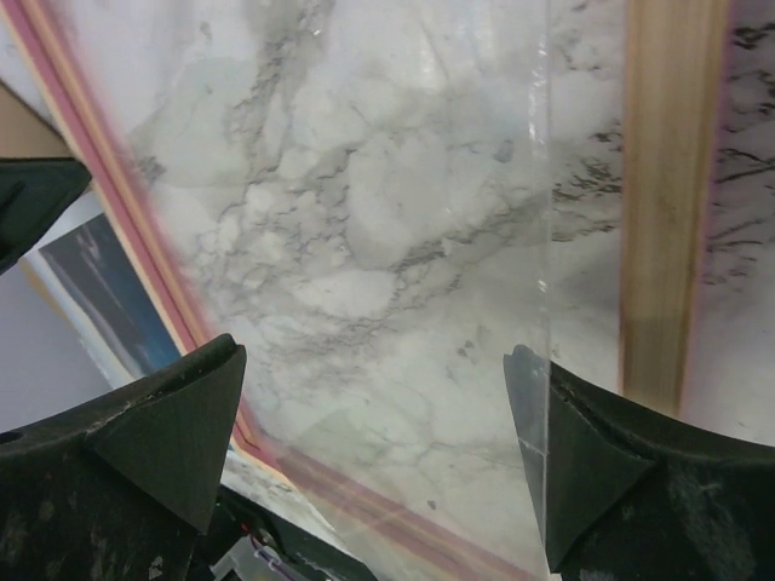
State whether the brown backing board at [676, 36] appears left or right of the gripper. right
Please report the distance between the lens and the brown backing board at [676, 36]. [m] 0.104
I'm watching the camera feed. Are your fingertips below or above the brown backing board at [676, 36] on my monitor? below
